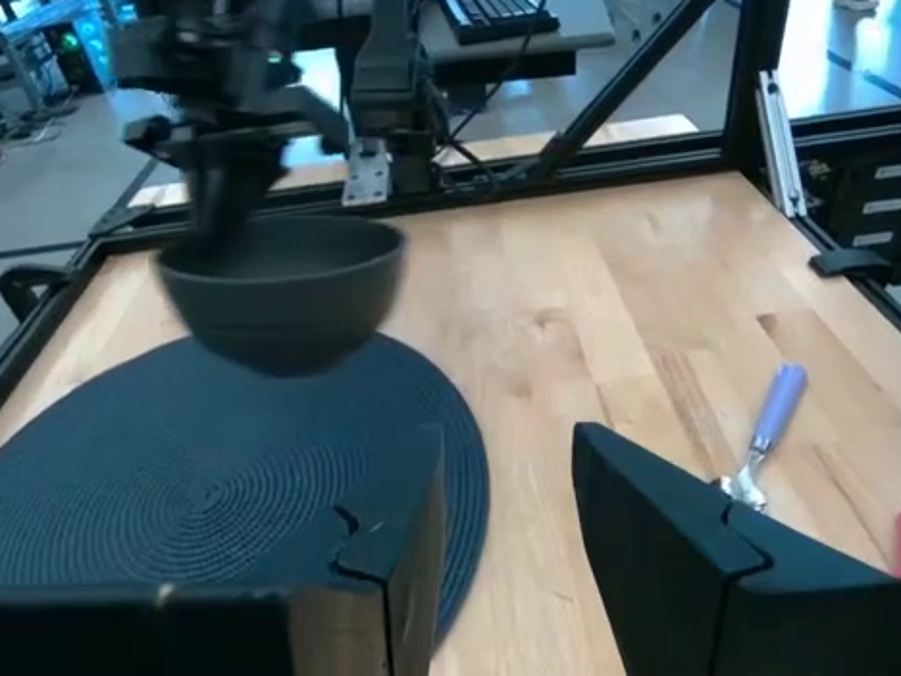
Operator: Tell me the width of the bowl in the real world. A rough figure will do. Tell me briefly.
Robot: It's about 119 millimetres across.
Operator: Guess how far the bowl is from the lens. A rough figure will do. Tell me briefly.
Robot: It's about 309 millimetres away.
